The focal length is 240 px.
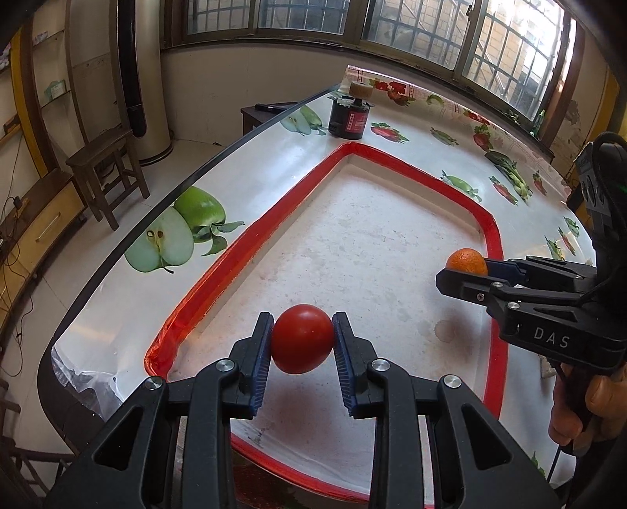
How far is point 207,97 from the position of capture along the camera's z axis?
1339 millimetres

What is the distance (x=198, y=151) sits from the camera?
63.17 inches

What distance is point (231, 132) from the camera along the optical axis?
155.3 cm

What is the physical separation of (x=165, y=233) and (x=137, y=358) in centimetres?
9.4

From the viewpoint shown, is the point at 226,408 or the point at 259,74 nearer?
the point at 226,408

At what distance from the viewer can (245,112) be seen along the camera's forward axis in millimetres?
1037

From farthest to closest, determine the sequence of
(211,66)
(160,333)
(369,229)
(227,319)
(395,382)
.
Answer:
1. (211,66)
2. (369,229)
3. (227,319)
4. (160,333)
5. (395,382)

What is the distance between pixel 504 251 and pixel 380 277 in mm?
211

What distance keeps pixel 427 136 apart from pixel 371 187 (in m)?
0.316

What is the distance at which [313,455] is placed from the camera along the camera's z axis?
0.100 m

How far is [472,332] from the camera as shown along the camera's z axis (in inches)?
6.49

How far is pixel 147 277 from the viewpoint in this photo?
0.459ft

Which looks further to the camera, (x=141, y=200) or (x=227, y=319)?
(x=141, y=200)

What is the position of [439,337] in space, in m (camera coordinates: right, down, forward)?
(0.096, 0.063, 0.158)

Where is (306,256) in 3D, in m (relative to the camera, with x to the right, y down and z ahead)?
(-0.005, 0.001, 0.187)

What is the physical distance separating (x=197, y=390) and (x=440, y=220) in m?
0.274

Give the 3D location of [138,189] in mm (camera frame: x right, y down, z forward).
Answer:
(-1165, -444, 1266)

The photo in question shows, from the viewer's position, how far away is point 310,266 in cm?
18.2

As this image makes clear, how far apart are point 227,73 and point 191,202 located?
159.3 cm

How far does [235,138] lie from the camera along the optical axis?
5.208 feet

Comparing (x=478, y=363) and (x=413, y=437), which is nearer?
(x=413, y=437)

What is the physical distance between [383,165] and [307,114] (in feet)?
0.523

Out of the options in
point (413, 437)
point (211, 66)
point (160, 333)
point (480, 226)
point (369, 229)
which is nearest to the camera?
point (413, 437)
